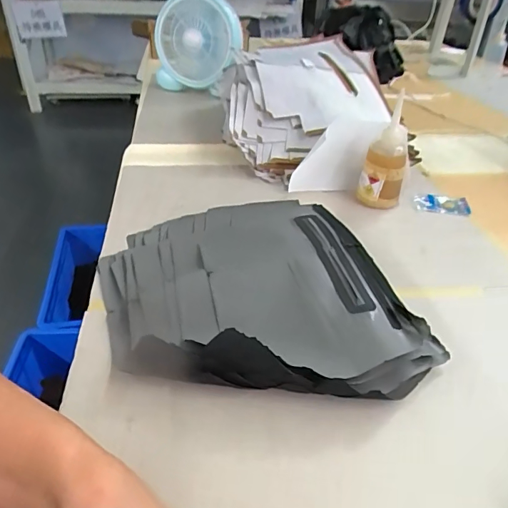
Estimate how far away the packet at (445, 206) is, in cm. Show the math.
Edges: (413, 201), (470, 208)
True span ≈ 9.1 cm
Apparent span = √((470 − 413)² + (208 − 201)²) = 57 px
Focal length ≈ 440 px
Distance from the camera = focal length × true span ÷ apparent span = 440 × 9.1 ÷ 57 = 70.2 cm
